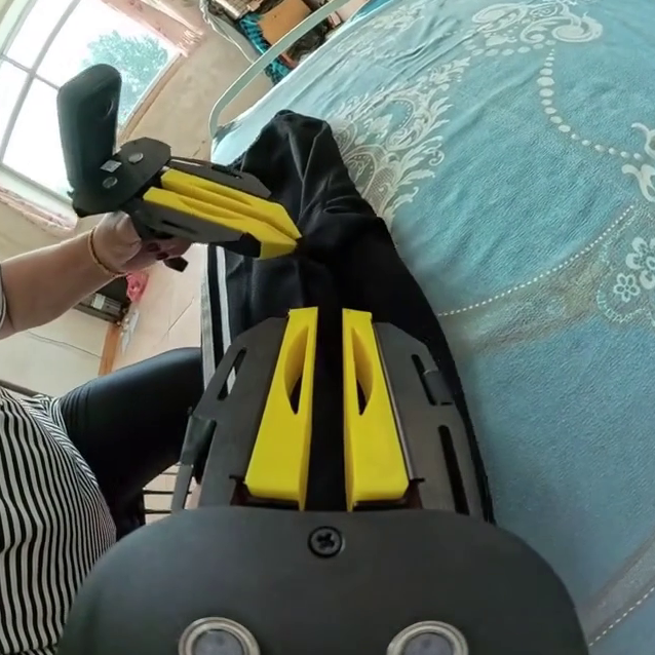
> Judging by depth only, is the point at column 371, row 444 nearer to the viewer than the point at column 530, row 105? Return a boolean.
True
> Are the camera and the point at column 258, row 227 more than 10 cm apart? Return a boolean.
True
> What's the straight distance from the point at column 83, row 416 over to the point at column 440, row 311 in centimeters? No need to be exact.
~54 cm
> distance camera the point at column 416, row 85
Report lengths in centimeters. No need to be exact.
About 31 cm.
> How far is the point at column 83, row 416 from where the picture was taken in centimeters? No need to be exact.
Somewhere near 37 cm.
